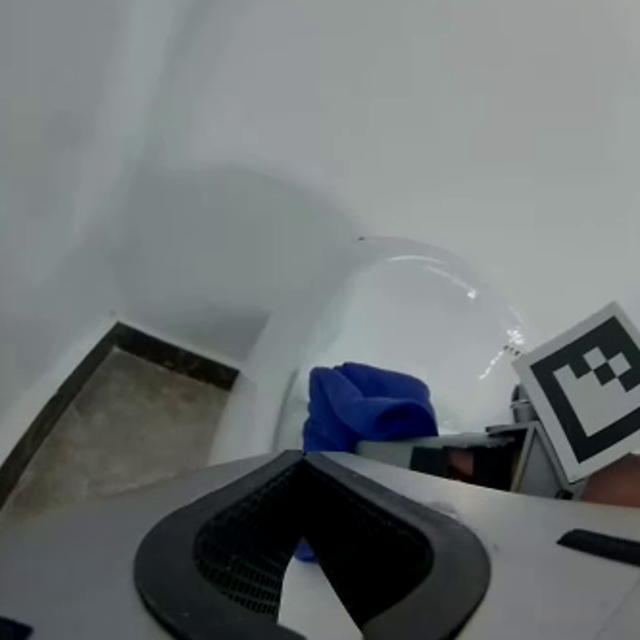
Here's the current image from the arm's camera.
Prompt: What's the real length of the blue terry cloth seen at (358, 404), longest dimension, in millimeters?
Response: 87 mm

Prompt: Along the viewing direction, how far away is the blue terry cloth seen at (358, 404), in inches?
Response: 7.3 in

